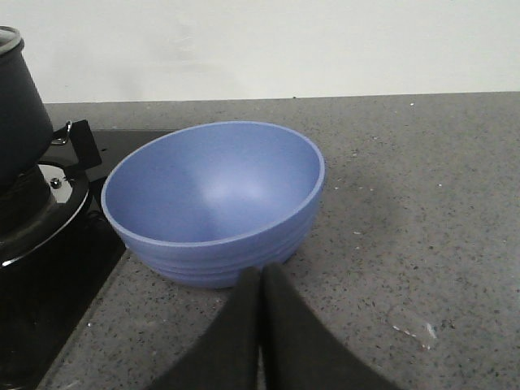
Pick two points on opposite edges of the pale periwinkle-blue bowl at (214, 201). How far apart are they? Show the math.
Real size ≈ 13.7 cm
Edges: (126, 244), (320, 153)
Size in the image = √((320 − 126)² + (244 − 153)²) = 214 px
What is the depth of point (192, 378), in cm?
6.3
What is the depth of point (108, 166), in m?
0.430
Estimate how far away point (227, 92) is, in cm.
56.9
